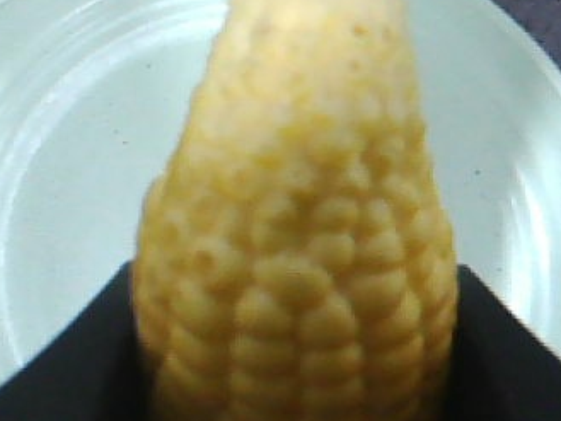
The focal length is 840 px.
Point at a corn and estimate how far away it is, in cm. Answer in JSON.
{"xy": [294, 265], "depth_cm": 8.5}
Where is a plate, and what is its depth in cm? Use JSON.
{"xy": [29, 137], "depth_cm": 22.7}
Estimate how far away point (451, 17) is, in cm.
20.6
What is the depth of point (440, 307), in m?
0.10
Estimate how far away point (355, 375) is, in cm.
8.8
